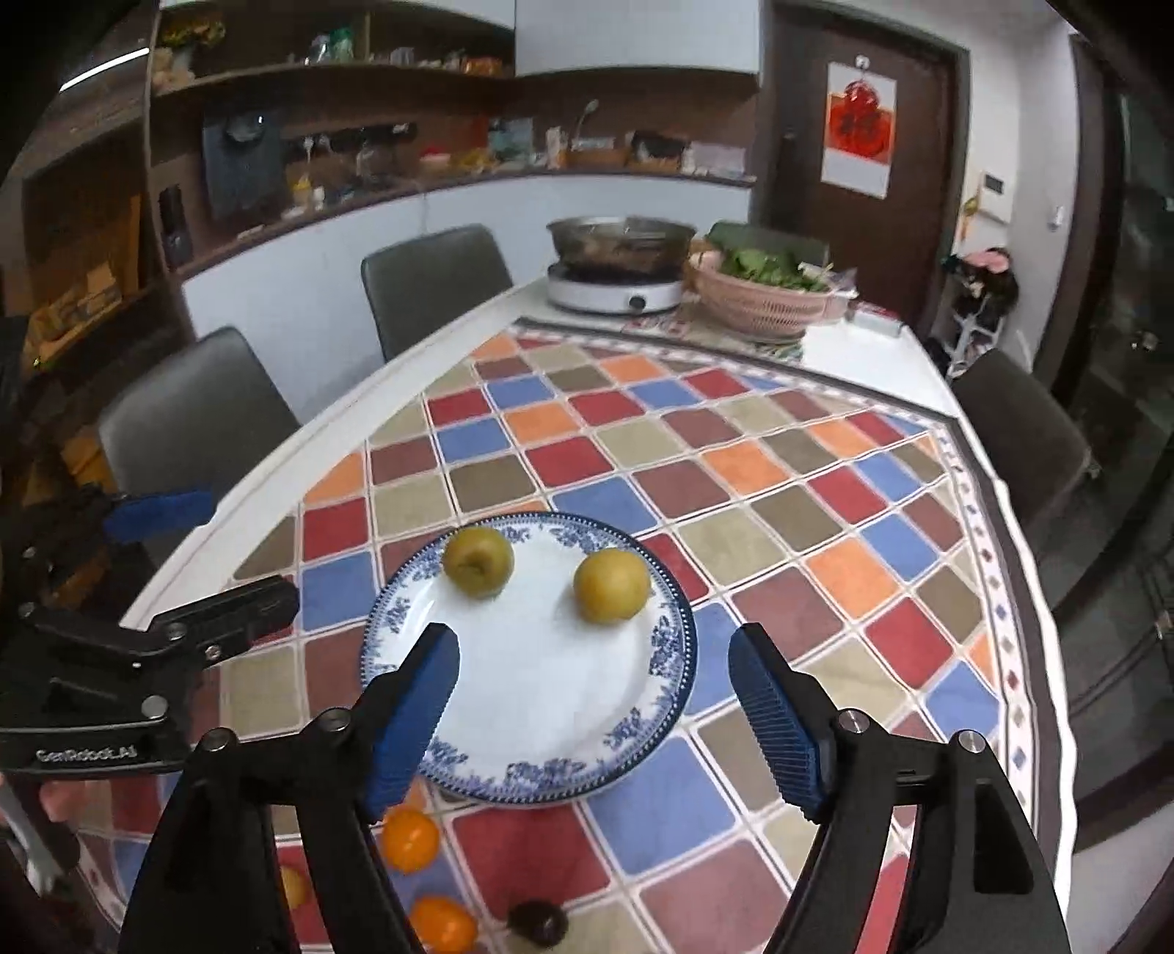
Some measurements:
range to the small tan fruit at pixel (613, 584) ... 272 mm
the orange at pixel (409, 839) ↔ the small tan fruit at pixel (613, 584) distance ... 191 mm
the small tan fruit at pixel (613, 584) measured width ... 47 mm
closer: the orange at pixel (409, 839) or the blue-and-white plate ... the orange
